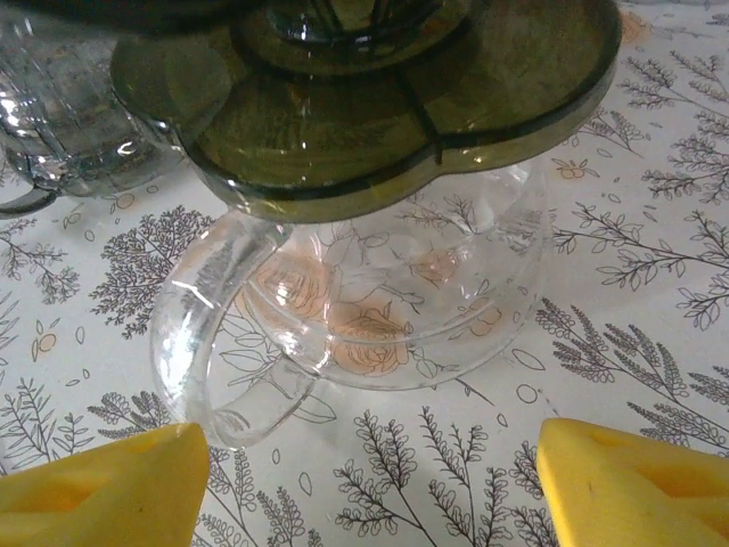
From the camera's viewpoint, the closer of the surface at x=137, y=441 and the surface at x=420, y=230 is the surface at x=137, y=441.
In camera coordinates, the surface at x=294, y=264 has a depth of 17.9 cm.
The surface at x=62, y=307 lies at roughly 18.6 cm from the camera.
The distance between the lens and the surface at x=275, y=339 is 16.3 cm.
